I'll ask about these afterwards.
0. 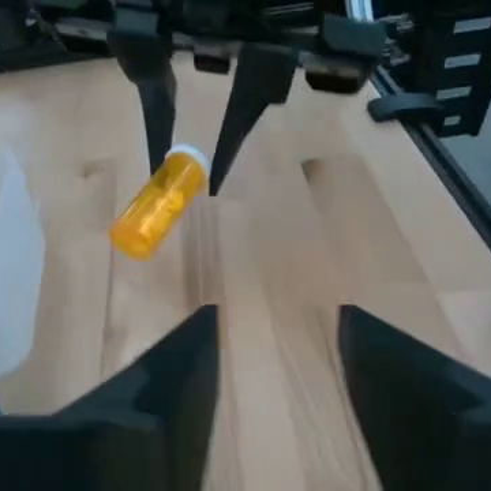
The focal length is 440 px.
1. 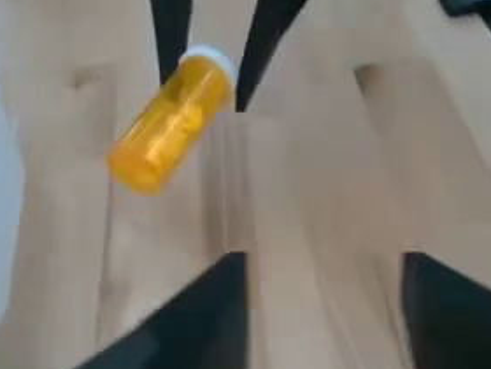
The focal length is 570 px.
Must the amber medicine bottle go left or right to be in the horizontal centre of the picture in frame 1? right
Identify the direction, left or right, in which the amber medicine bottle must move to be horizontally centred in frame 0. right
